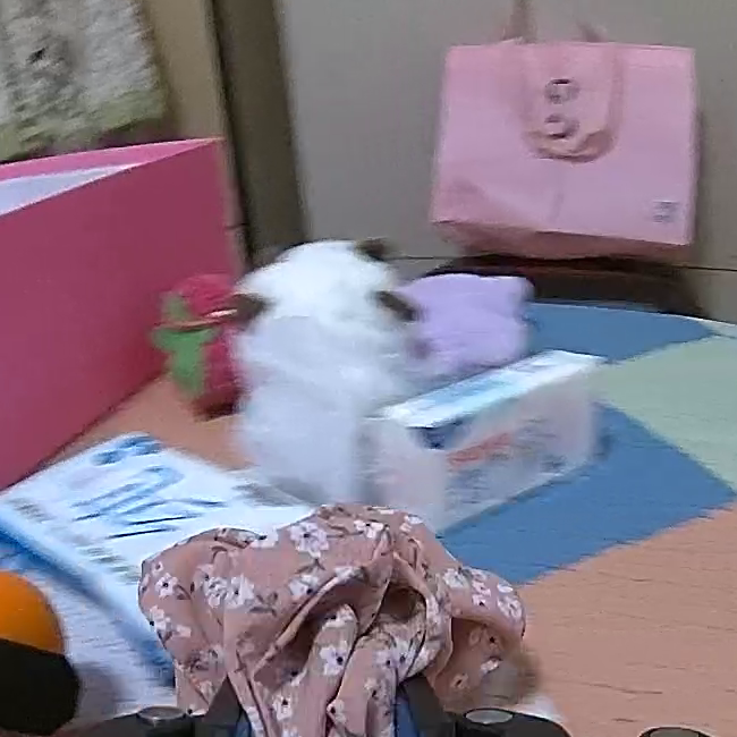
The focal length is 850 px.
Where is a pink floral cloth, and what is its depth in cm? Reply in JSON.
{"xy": [320, 615], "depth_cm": 12.7}
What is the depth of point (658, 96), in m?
0.867
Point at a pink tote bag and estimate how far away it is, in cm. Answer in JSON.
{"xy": [565, 149], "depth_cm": 92.4}
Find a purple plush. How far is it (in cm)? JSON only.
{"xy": [471, 318], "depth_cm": 36.7}
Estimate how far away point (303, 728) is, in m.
0.122
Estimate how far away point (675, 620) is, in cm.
22.3
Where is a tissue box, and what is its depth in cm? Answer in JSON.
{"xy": [458, 450], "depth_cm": 26.3}
